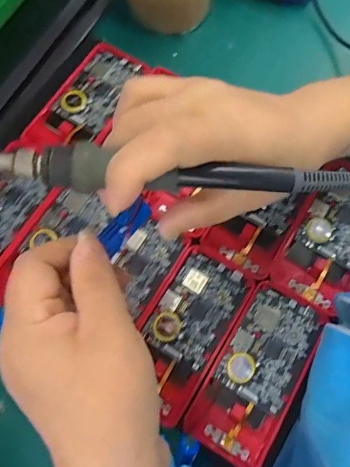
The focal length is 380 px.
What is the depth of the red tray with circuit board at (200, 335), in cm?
30.0
